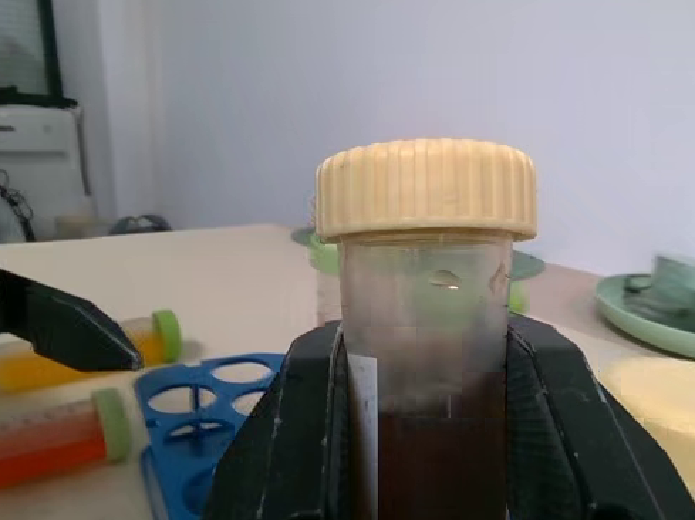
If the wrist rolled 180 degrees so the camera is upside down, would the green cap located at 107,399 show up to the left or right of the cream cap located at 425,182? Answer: right
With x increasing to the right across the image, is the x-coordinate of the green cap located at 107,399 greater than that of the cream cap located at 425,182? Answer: no
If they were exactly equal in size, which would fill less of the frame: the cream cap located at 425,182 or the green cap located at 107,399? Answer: the green cap
